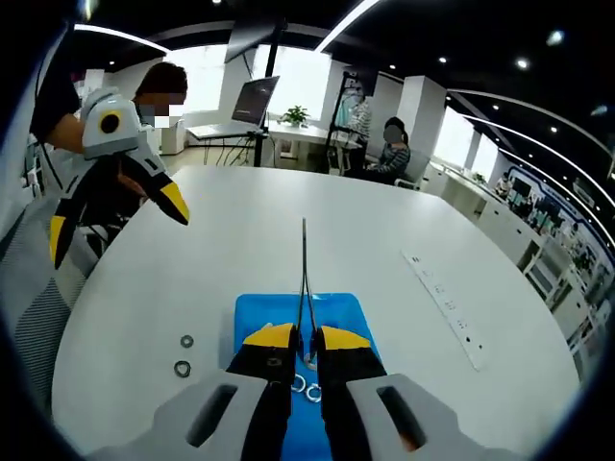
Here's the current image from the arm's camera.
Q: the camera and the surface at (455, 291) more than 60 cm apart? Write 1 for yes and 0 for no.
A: 0
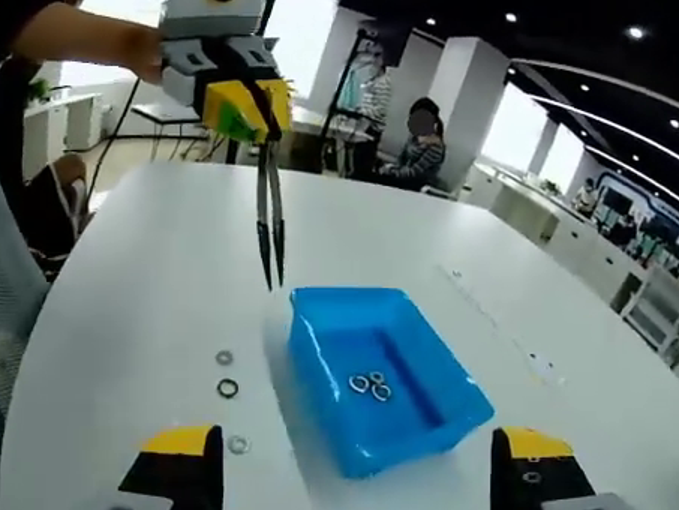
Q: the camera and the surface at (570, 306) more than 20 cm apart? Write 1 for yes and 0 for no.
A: 1
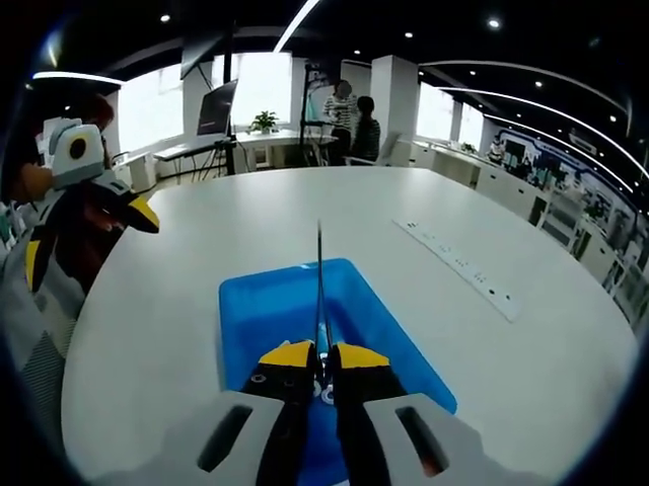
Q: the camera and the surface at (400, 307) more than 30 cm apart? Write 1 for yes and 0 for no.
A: 0
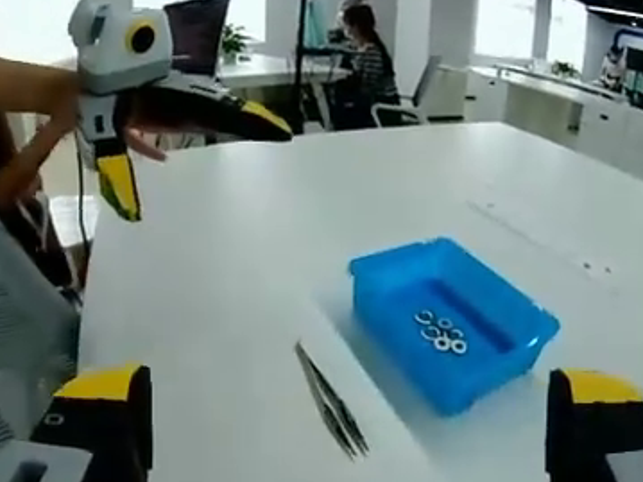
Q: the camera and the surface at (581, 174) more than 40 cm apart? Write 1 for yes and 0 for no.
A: 1
